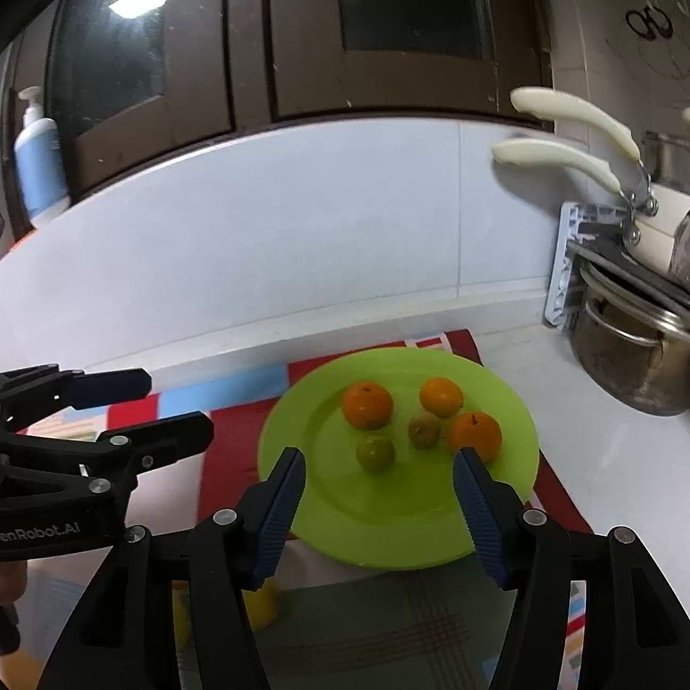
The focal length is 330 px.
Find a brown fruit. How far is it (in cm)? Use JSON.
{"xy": [422, 427], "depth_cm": 24.5}
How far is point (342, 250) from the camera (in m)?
0.303
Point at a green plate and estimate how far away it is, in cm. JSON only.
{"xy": [399, 518], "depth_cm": 20.5}
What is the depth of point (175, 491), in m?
0.229
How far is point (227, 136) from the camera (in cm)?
25.5
